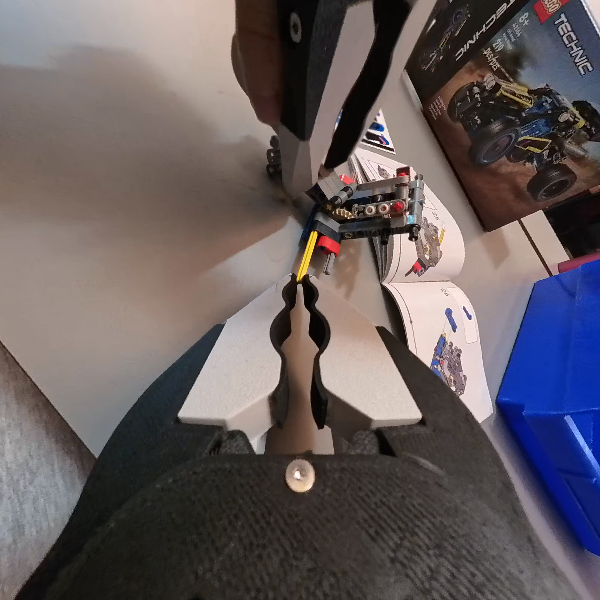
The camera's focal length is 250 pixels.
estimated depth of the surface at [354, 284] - 189mm.
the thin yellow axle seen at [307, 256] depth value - 152mm.
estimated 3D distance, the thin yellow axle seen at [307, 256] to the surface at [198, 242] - 62mm.
